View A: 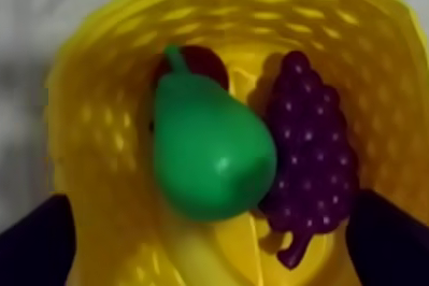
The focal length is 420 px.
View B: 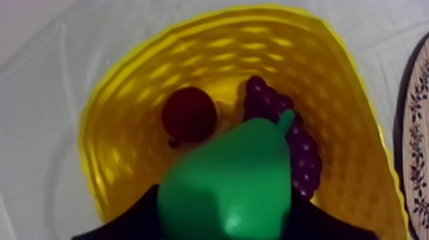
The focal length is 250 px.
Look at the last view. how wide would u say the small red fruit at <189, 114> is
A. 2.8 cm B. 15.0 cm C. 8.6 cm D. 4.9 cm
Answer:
D. 4.9 cm
